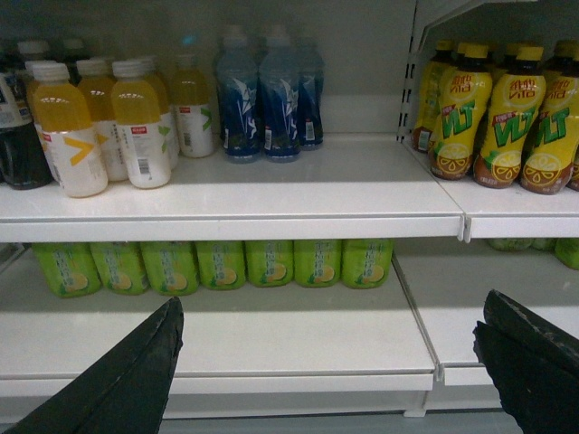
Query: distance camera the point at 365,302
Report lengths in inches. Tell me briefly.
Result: I'd estimate 28.7 inches.
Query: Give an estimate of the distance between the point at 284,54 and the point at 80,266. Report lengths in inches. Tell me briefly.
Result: The distance is about 21.9 inches.
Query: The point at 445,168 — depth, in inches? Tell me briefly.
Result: Looks like 23.7 inches.
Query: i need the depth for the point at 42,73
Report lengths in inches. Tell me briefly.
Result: Somewhere near 18.5 inches.
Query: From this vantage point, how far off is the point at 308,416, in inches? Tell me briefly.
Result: 27.4 inches or so.
